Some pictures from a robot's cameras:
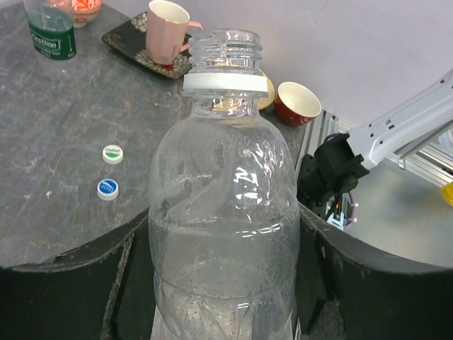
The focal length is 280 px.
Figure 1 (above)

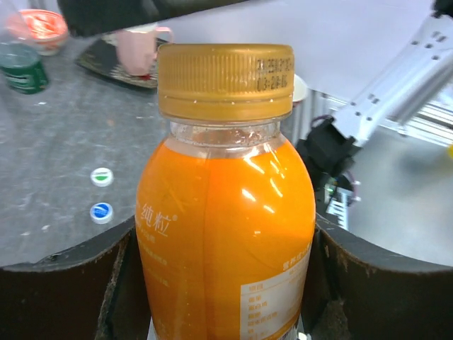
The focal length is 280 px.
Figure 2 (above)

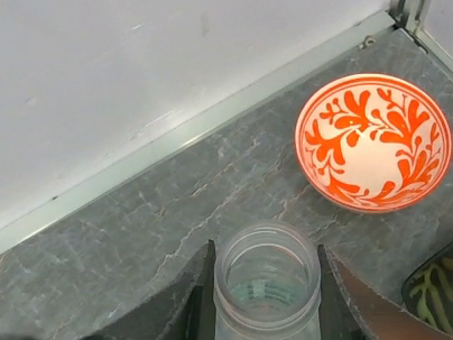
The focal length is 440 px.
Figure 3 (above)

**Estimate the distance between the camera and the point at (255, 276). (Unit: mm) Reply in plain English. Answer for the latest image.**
171 mm, roughly.

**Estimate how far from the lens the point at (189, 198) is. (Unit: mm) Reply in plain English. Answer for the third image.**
That's 382 mm.

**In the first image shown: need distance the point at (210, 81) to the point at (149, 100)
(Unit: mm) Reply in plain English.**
I'd say 520 mm.

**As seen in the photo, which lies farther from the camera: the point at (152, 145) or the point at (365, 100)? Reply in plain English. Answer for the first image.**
The farther one is the point at (365, 100).

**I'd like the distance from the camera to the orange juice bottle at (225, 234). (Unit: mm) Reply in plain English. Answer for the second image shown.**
Depth: 71 mm.

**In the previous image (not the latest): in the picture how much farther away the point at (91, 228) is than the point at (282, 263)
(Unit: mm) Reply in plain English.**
It's 351 mm deeper.

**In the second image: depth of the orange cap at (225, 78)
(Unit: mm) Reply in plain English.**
Roughly 65 mm.

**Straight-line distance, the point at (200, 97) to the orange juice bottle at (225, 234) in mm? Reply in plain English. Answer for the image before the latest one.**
34 mm

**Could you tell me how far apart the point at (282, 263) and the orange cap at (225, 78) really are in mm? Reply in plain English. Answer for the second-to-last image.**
Estimated: 48 mm.

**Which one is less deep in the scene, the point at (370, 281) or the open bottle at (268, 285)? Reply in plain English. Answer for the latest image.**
Should be the open bottle at (268, 285).

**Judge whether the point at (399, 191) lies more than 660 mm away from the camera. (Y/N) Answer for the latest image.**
N

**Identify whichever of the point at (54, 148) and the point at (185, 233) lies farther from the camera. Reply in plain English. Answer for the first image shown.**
The point at (54, 148), by depth.

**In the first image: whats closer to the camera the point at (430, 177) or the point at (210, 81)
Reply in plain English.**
The point at (210, 81) is the nearer one.

